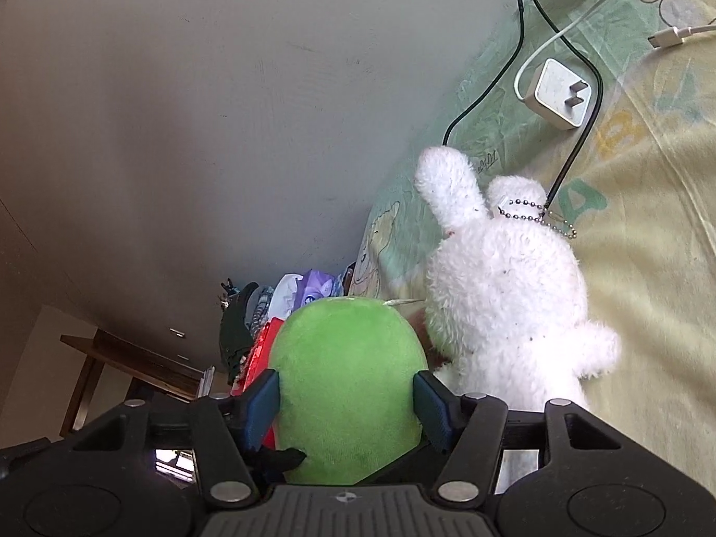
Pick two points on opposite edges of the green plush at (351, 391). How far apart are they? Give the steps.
True size ≈ 4.5 cm
Opposite edges: (281, 391), (411, 391)
Size in pixels = 411 - 281 = 130 px
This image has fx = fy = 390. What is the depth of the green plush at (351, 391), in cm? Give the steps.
Distance from the camera = focal length * true size / size in pixels = 390 * 4.5 / 130 = 13.5 cm
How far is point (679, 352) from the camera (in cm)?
10.2
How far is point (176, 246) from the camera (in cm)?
106.7
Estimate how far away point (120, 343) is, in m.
2.48
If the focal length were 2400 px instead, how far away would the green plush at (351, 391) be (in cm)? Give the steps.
Distance from the camera = focal length * true size / size in pixels = 2400 * 4.5 / 130 = 83.1 cm
